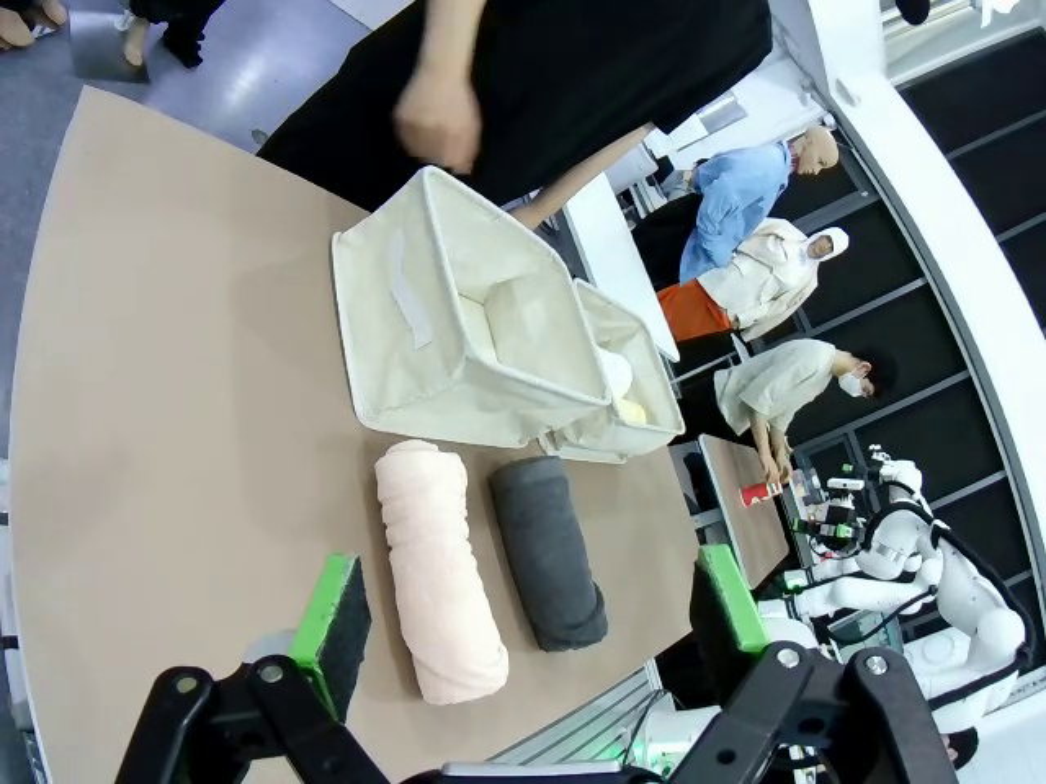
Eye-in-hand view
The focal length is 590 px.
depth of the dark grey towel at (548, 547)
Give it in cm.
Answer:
58.4 cm
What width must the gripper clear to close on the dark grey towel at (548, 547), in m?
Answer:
0.082 m
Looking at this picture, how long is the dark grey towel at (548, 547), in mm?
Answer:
201 mm
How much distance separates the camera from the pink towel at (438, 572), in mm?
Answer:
437 mm
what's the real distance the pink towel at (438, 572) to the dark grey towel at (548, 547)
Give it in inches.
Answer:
6.8 in
